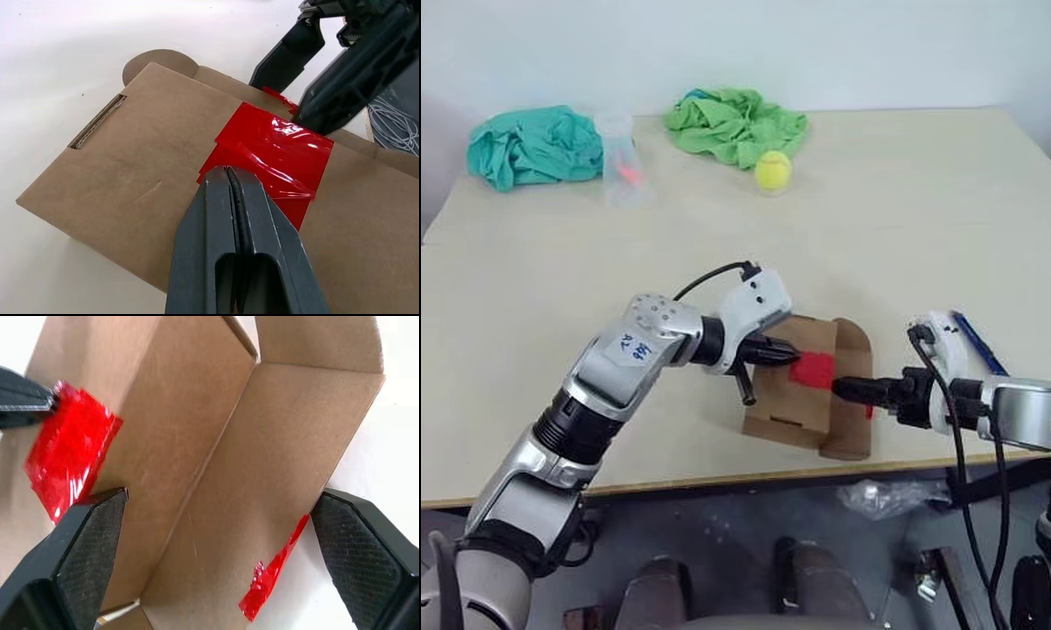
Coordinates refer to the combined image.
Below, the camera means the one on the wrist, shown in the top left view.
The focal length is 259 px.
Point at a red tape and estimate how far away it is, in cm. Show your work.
Position in the image: (275, 157)
Endpoints: (215, 138), (318, 186)
Span in the image = √((318 − 215)² + (186 − 138)²) = 114 px
Actual span ≈ 4.6 cm
Distance = focal length × actual span / span in the image = 259 × 4.6 / 114 = 10.5 cm
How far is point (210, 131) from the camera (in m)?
0.114
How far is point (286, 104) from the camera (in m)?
0.172
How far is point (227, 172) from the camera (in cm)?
8.6
